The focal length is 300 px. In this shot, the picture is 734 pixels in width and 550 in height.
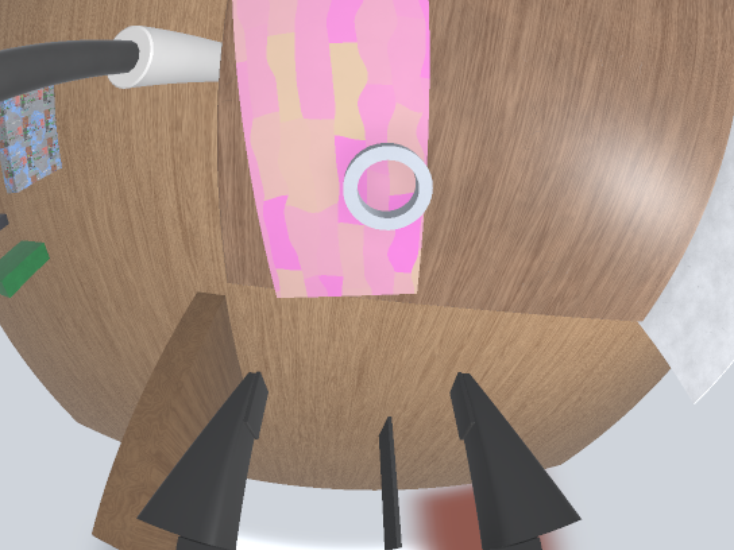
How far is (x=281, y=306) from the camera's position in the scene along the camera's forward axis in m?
1.50

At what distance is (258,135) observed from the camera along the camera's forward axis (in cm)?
32.7

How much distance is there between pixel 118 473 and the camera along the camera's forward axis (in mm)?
596

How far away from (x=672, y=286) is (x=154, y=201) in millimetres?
1923

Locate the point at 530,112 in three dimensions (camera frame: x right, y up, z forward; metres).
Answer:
(0.215, 0.214, 0.312)

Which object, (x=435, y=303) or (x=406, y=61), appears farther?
(x=435, y=303)

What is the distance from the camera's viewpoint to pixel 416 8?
243mm

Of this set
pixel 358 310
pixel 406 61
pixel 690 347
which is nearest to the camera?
pixel 406 61

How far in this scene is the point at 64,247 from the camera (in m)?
1.20

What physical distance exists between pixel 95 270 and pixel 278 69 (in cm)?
190.5

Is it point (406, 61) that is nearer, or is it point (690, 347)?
point (406, 61)

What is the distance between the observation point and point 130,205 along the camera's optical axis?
111.9 cm

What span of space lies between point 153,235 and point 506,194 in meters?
1.52

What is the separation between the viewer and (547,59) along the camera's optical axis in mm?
267

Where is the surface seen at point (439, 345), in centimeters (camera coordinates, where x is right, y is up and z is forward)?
(43.1, -42.1, 171.2)

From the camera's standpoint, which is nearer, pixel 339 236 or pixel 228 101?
pixel 228 101

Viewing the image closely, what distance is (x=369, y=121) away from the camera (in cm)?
32.5

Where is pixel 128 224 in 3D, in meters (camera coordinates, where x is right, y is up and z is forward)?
(-1.216, 0.266, 1.175)

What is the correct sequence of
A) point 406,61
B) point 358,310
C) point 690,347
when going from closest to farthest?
1. point 406,61
2. point 690,347
3. point 358,310

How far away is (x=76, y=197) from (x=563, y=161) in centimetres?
201.6

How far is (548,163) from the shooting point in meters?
0.35

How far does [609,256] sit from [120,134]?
1749mm

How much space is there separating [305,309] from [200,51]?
130.0 cm
